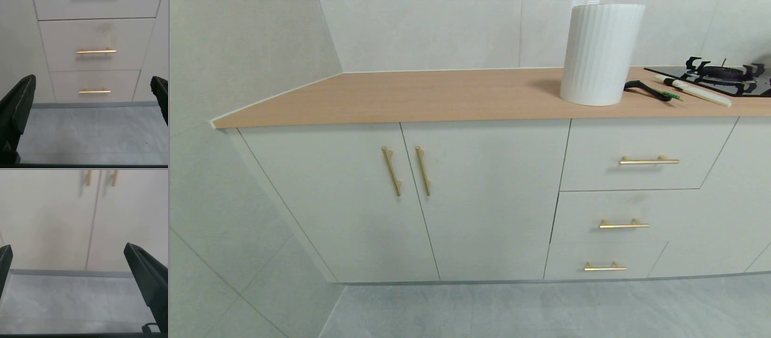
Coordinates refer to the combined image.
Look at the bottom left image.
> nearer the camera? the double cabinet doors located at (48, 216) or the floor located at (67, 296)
The double cabinet doors
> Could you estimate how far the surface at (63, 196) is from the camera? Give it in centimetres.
Roughly 50.9cm
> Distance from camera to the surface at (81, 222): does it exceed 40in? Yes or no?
No
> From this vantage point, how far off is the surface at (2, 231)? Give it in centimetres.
Roughly 57.3cm
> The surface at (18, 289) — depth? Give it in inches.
Roughly 30.0in
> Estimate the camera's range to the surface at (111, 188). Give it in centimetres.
Roughly 51.1cm
